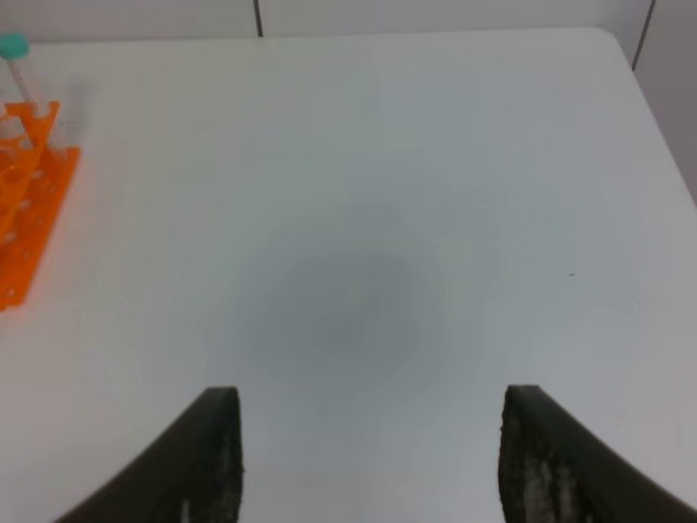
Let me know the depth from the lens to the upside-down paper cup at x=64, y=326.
The camera can't see the upside-down paper cup from here.

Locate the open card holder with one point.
I can't see the open card holder here.

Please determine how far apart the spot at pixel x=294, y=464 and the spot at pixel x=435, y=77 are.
40.2 cm

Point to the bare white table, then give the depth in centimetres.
x=359, y=163, 55.2 cm

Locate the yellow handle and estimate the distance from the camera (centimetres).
I can't answer that: there isn't a yellow handle in the photo.

